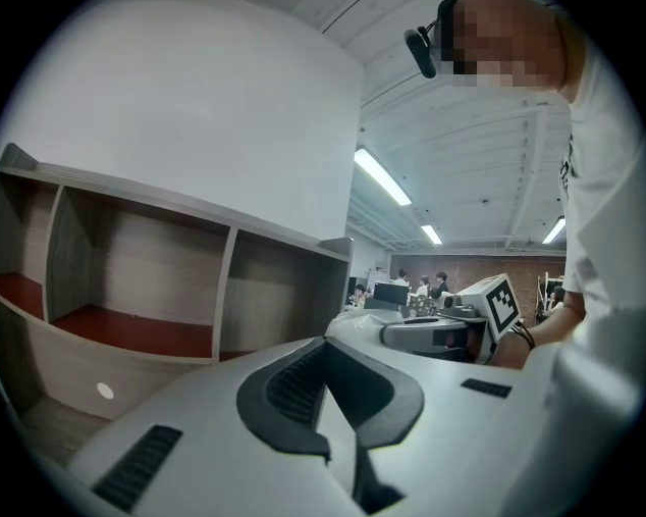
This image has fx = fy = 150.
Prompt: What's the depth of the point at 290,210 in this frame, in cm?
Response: 41.4 centimetres.

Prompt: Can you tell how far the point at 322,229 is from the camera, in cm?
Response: 48.2 centimetres.

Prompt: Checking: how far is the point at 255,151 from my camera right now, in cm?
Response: 34.3 centimetres.

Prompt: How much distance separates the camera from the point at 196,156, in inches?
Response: 10.1 inches.

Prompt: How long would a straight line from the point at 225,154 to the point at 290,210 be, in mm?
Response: 225 millimetres.

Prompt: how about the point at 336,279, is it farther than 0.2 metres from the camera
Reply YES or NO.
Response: YES.

